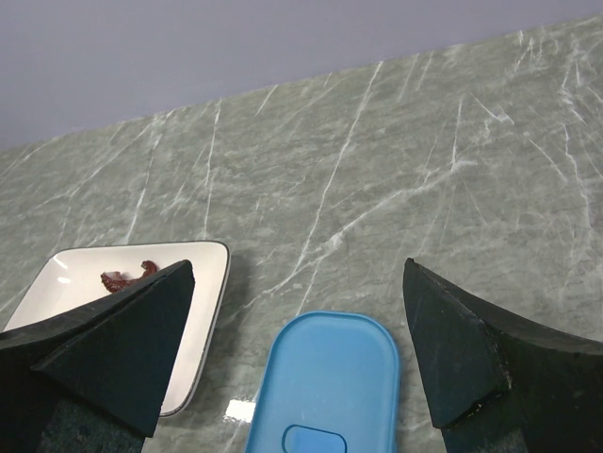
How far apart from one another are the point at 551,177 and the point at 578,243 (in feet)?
0.213

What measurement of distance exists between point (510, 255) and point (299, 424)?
20.4 centimetres

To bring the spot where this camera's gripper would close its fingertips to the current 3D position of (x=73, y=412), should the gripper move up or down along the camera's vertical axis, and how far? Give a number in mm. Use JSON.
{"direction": "down", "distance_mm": 20}

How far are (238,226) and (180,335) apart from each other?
267 millimetres

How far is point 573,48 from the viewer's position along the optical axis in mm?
386

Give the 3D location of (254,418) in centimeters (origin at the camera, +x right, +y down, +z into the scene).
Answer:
(-4.0, 14.3, 27.1)

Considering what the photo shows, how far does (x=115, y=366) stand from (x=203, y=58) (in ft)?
1.679

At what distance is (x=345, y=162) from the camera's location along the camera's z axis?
1.312 feet

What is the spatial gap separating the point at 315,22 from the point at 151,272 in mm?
352

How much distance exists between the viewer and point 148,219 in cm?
45.4

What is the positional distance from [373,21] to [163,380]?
0.458 m

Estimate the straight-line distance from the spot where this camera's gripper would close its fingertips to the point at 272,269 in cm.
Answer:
20.7

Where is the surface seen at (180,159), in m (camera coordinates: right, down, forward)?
(-0.176, -0.088, 0.504)

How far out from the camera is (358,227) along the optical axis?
347 millimetres

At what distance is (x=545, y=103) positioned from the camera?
14.09 inches

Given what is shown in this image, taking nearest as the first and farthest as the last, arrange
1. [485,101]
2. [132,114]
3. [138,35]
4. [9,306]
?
[485,101]
[9,306]
[138,35]
[132,114]

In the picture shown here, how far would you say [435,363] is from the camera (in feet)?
0.357

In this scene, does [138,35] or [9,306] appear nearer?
[9,306]

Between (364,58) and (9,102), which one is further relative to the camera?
(9,102)

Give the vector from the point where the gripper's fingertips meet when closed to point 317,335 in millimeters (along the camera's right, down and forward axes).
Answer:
(12, 70, 145)

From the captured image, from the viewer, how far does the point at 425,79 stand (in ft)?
1.421

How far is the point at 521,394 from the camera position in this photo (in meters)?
0.065

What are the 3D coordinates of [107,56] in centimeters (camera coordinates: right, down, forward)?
(-29.3, -24.5, 53.4)

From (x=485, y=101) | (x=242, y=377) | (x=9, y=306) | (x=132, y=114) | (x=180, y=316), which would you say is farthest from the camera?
(x=132, y=114)

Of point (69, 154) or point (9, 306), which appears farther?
point (69, 154)

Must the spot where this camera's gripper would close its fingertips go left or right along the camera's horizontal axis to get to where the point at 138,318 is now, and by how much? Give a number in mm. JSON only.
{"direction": "left", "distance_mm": 42}

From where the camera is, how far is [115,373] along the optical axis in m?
0.091
